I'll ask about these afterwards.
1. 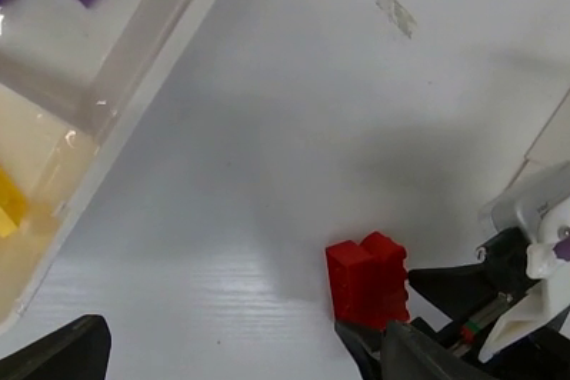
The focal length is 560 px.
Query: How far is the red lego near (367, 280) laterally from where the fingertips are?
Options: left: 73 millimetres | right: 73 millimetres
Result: right: 73 millimetres
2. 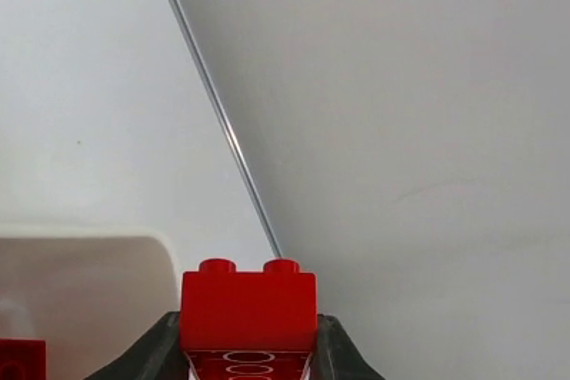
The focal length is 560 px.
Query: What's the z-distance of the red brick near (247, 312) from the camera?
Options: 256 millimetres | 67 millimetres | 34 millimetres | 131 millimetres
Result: 131 millimetres
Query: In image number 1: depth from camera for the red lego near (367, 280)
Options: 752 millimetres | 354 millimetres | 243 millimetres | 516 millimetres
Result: 354 millimetres
